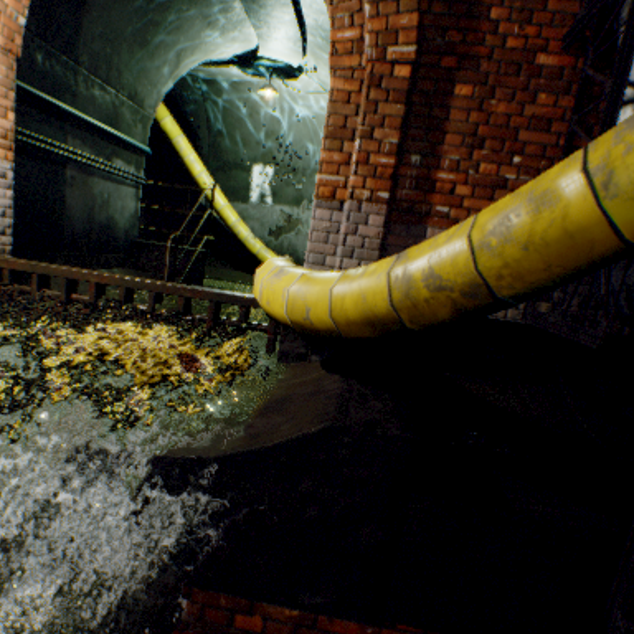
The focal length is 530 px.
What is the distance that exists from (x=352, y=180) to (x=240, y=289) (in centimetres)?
905

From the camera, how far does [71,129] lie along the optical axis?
25.2 feet

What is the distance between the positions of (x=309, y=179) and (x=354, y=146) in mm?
9482

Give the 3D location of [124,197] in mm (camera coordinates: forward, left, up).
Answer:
(9575, 3446, 2085)

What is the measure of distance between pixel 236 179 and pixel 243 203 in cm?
66

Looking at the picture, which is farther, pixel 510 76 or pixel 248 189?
pixel 248 189

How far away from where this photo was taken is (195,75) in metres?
12.5

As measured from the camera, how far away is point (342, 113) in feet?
15.0

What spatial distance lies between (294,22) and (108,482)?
8.53 meters

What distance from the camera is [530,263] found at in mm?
2080

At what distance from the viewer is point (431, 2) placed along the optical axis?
4.39 m

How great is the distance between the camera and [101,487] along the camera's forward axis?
2.51 meters

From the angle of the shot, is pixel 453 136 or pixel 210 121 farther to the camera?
pixel 210 121

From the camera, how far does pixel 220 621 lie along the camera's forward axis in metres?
2.63

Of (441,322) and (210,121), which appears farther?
(210,121)

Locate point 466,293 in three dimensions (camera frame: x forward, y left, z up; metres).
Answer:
(2.30, -0.63, 0.09)

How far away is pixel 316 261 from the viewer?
4.71 m

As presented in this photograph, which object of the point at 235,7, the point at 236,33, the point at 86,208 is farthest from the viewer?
the point at 236,33

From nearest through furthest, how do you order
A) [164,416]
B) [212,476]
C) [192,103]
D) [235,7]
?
[212,476] → [164,416] → [235,7] → [192,103]

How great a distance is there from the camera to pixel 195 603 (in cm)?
263

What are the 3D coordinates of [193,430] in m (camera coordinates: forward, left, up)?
(2.88, 0.69, -0.64)

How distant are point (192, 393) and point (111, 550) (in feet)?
4.29

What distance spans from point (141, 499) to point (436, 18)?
4.10 meters
